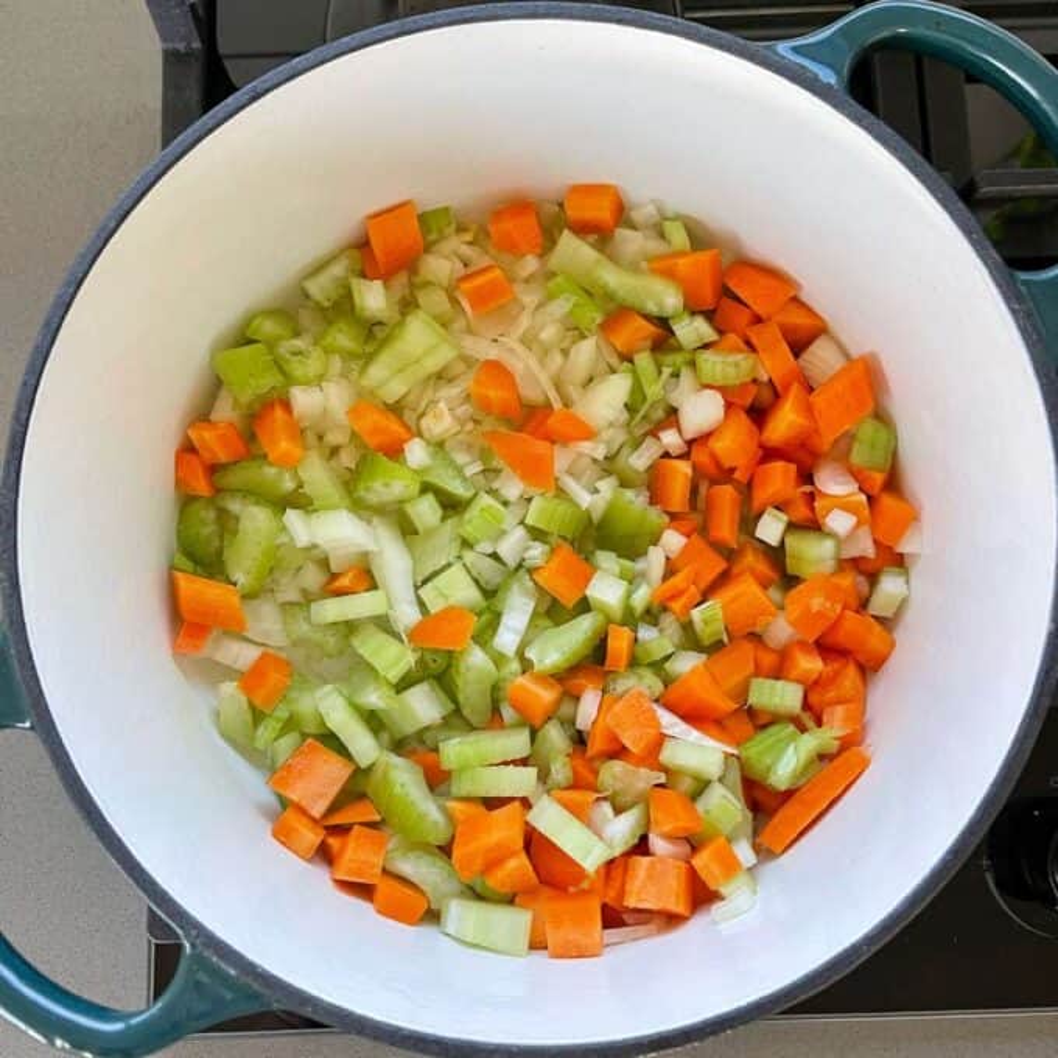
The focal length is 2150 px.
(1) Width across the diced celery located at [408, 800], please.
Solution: 0.6 inches
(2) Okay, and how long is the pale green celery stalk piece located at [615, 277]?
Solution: 1.6 inches
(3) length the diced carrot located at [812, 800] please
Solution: 1.5 inches
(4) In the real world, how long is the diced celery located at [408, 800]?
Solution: 1.1 inches
